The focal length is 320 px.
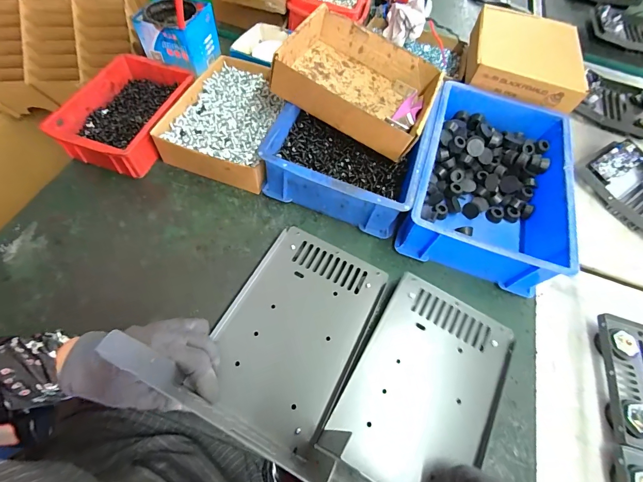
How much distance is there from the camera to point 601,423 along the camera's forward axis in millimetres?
382

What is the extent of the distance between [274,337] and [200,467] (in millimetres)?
208

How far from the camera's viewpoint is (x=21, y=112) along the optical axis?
67.7cm

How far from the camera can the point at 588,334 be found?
0.435m

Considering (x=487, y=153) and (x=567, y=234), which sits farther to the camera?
(x=487, y=153)

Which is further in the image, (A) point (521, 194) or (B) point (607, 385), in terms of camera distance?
(A) point (521, 194)

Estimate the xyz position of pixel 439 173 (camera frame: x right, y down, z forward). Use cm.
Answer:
(18.7, -10.7, 51.4)

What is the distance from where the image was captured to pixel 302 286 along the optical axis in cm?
40.6

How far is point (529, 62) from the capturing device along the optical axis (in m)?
0.648

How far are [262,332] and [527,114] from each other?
537 millimetres

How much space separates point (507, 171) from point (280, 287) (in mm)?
397

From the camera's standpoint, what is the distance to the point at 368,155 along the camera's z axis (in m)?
0.489

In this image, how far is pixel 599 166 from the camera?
565 millimetres

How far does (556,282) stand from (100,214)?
65.1 centimetres

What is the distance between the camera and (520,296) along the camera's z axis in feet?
1.449

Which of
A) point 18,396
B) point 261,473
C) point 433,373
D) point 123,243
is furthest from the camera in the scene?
point 261,473

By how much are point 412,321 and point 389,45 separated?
16.75 inches

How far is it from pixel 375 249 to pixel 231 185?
0.231 m

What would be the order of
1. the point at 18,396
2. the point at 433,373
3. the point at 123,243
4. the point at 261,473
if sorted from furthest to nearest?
the point at 261,473 > the point at 123,243 > the point at 433,373 > the point at 18,396

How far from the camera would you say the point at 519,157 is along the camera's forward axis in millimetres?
497

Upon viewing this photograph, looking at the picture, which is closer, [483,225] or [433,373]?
[433,373]

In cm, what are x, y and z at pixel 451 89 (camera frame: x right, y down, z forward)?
(21.2, -24.8, 53.2)

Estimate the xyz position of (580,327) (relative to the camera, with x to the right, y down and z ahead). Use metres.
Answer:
(0.350, 0.117, 0.439)
